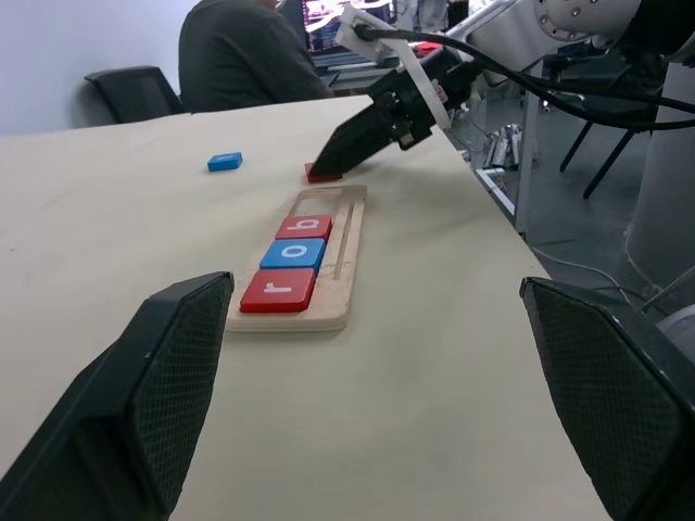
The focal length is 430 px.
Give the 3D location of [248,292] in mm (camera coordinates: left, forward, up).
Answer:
(45, 198, -14)

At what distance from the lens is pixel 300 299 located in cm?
18.8

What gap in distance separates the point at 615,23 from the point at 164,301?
12.74 inches

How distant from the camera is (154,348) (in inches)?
2.53

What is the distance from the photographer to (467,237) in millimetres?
244

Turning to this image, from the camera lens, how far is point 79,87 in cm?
99.8

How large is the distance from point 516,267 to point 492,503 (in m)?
0.13

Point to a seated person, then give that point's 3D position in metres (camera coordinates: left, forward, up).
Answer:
(240, 55), at (0.233, 0.944, 0.464)

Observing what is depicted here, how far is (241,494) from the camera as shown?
4.01 inches

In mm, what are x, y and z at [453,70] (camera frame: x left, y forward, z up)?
(-78, 304, 140)

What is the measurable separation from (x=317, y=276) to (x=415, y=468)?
4.46 inches

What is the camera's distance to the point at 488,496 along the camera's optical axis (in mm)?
103

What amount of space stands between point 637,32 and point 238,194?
0.30 meters

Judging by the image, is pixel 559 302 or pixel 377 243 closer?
pixel 559 302

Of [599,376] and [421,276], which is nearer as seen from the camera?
[599,376]

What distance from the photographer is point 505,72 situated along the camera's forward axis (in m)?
0.29

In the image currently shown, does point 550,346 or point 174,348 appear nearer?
point 174,348

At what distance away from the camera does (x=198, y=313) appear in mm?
79
